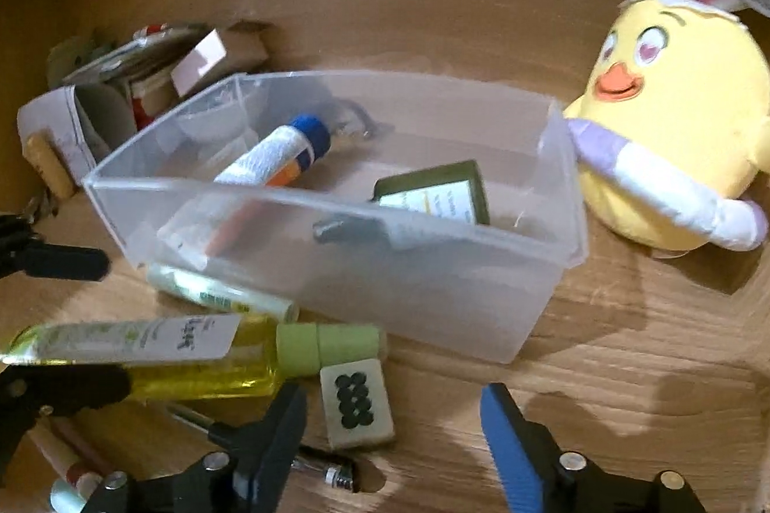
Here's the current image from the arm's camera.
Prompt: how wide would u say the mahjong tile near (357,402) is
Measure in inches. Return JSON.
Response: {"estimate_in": 1.0}

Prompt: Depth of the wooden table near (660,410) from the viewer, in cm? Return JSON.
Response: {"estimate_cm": 13.4}

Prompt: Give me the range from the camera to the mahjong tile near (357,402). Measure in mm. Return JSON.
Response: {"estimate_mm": 132}

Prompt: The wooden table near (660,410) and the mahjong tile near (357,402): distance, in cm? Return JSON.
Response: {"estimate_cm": 14.5}

